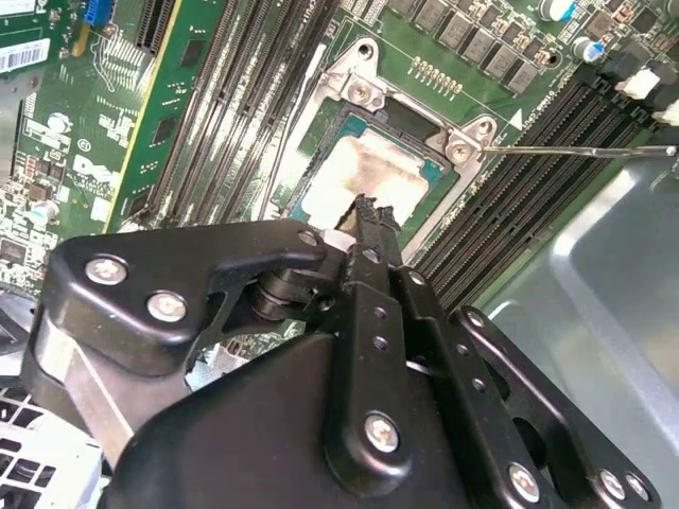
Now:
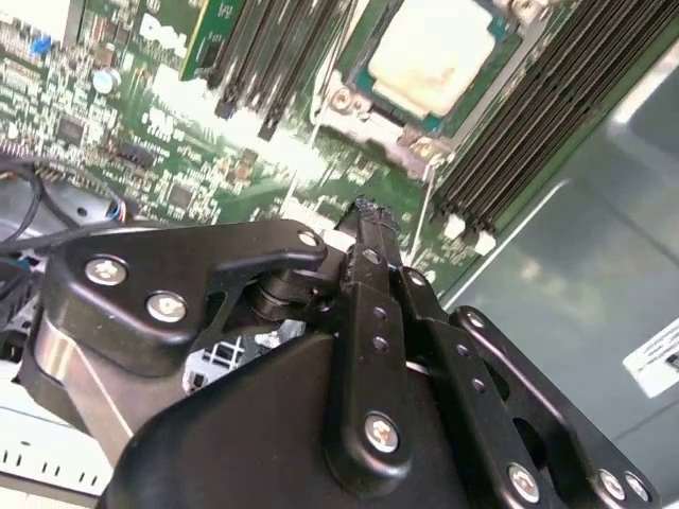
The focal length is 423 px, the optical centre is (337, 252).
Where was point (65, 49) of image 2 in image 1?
[1, 184]
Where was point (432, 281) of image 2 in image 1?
hidden
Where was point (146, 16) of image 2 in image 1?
[78, 156]
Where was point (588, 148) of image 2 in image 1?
[532, 272]
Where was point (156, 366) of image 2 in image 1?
on the gripper
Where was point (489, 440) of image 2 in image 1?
on the gripper
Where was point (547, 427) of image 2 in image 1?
on the gripper
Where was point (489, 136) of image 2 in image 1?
[431, 260]
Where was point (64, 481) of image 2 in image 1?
out of view
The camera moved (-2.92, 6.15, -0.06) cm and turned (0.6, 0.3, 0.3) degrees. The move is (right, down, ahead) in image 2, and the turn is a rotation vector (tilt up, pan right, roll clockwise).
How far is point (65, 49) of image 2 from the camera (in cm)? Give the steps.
In image 1: (1, 184)
Lens distortion: small
With the camera's turn undone = (1, 184) rotated by (-0.6, -0.3, -0.3) degrees = (-2, 190)
Parallax in y = 190 − 49 = 141 px
Pixels from centre = 190 − 252 = -62 px
Depth = (focal length × move down − pixels from centre × move ahead) / parallax = (423 × 6.15 − (-62) × (-0.06)) / 141 = (2601.45 − 3.72) / 141 = 2597.73 / 141 = 18.4 cm
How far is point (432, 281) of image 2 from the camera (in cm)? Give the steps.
In image 1: hidden, so can't triangulate
Depth ≈ 25.2 cm
